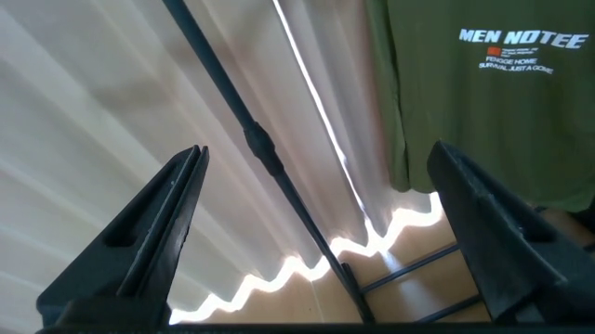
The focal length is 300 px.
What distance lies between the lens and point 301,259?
3.706 feet

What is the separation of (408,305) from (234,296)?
63.9 centimetres

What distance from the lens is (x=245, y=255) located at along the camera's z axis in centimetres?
103.8

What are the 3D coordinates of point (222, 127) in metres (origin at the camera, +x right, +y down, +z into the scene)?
(-0.156, -0.085, 0.665)

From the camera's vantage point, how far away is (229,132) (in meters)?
0.678

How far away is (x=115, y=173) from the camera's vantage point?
701 millimetres

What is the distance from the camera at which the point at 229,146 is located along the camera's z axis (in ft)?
2.335

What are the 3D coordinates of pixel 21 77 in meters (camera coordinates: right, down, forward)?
(-0.473, -0.154, 0.522)

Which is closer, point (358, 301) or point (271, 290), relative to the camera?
point (358, 301)

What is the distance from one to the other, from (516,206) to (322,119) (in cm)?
62.3

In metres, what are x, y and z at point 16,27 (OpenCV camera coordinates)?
(-0.431, -0.216, 0.468)

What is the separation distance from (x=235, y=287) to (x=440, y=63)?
1.022m

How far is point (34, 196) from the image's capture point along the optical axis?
67.1 centimetres

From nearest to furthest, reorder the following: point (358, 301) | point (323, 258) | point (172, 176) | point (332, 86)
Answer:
point (172, 176) → point (332, 86) → point (358, 301) → point (323, 258)

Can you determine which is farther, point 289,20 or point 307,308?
point 307,308

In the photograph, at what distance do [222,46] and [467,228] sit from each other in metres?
0.559

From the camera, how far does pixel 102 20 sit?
49.7 centimetres

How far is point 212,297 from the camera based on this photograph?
1156 millimetres

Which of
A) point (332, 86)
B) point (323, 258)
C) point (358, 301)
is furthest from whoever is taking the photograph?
point (323, 258)

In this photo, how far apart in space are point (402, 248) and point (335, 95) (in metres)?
0.669

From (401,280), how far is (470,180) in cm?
99.3

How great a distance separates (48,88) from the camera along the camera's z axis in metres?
0.542

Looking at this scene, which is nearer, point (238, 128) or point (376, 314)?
point (238, 128)
